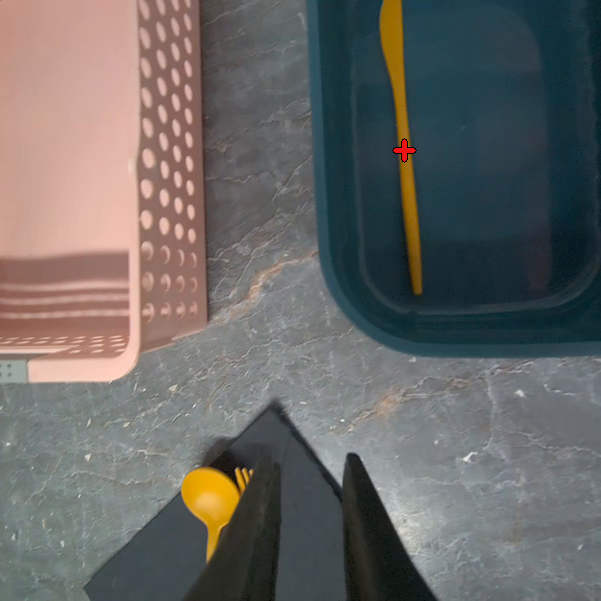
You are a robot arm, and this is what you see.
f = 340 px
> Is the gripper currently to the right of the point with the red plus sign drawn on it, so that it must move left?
No
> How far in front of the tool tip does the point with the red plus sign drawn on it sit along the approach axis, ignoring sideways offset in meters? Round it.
0.16 meters
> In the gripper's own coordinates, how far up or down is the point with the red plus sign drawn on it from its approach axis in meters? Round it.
Up 0.06 meters
